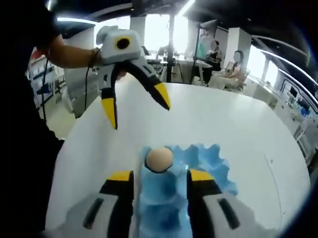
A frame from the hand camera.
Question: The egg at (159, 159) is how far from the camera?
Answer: 13.9 cm

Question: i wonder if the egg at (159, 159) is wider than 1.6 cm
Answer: Yes

